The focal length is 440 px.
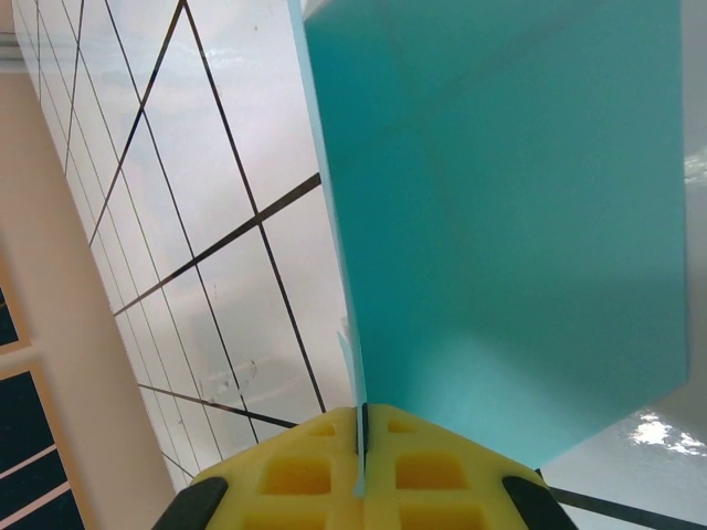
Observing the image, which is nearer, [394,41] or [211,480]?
[211,480]

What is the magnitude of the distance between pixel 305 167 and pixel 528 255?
0.085 m

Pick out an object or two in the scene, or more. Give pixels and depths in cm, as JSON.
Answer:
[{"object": "paper", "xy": [509, 220], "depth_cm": 9.5}]

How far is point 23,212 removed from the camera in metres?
0.591

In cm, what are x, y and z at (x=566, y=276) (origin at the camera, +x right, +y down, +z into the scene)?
(4.4, 0.1, 8.9)

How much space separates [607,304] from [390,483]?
0.055 m

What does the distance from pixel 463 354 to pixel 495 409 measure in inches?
0.61

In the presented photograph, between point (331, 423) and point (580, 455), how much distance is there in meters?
0.060

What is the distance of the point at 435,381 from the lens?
0.410 ft

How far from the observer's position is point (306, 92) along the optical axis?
136 millimetres

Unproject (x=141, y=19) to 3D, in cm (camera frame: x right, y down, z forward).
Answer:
(-11.2, -13.2, 22.8)

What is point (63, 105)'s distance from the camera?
46.3cm

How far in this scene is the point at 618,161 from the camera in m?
0.077

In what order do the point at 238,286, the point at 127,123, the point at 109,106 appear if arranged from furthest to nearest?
the point at 109,106
the point at 127,123
the point at 238,286

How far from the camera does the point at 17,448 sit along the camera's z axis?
54.9cm

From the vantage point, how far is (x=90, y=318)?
0.609 m

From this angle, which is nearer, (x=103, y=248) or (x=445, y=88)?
(x=445, y=88)

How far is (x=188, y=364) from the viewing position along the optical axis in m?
0.353
